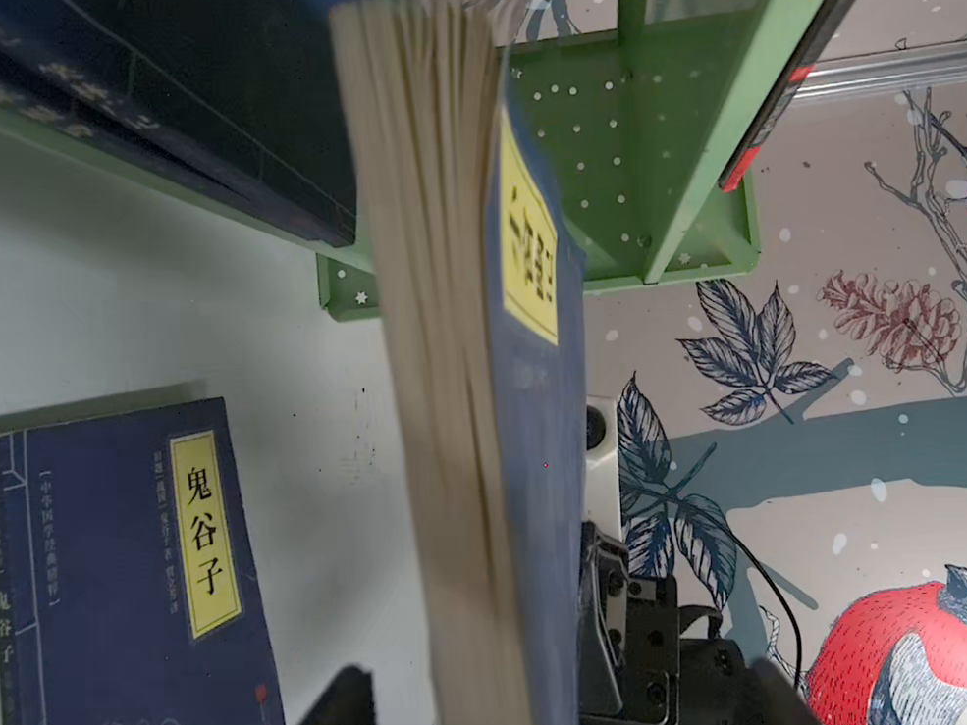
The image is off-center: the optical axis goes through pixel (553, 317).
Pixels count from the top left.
What would the camera-frame (x forward, y left, z up) coordinates of the yellow label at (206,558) be, in m, if you shifted the origin to the gripper's fingertips? (0.241, 0.175, -0.067)
Locate the navy book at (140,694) relative to the gripper fingertips. Express the answer as x, y, z in m on the camera axes x forward, y left, z up. (0.194, 0.179, -0.106)
